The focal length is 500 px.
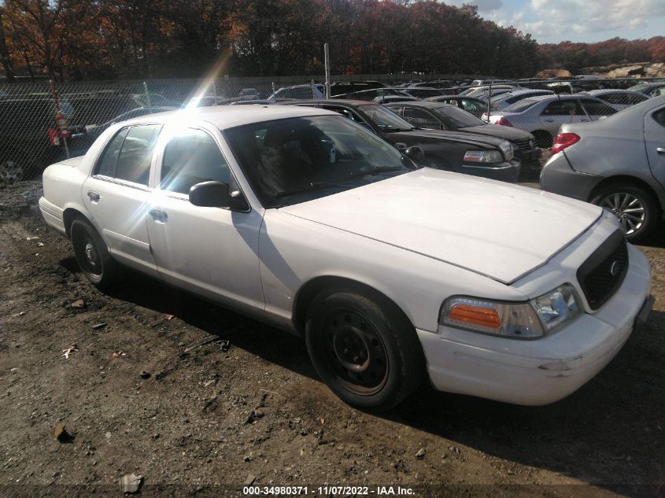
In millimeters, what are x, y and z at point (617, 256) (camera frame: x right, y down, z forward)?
(1618, 45, 2820)

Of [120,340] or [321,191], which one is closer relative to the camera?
[321,191]

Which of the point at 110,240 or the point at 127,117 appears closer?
the point at 110,240

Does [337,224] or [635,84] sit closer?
[337,224]

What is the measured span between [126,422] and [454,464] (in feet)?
6.07

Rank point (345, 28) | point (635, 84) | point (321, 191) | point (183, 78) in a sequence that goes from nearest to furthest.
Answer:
point (321, 191) → point (635, 84) → point (183, 78) → point (345, 28)

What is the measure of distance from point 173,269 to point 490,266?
235cm

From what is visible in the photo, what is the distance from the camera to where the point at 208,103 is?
16.7 m

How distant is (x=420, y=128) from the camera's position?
8234 mm

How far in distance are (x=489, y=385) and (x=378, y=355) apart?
2.00ft

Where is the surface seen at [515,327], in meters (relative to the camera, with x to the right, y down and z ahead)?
(0.81, 0.35, 2.19)

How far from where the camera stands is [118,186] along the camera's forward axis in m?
4.08

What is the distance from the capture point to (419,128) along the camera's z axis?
8219mm

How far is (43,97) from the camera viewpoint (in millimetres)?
16453

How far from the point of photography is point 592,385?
2.91 meters

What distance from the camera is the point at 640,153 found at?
4969mm

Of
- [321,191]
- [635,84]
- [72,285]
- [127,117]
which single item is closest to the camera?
[321,191]

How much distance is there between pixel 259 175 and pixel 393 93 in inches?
806

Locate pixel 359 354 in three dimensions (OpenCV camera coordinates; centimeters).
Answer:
(15, 59, 276)

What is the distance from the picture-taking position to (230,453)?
8.44ft

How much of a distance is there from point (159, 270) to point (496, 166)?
17.0 feet

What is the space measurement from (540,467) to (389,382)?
797 mm

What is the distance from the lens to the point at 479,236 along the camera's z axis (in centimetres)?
255
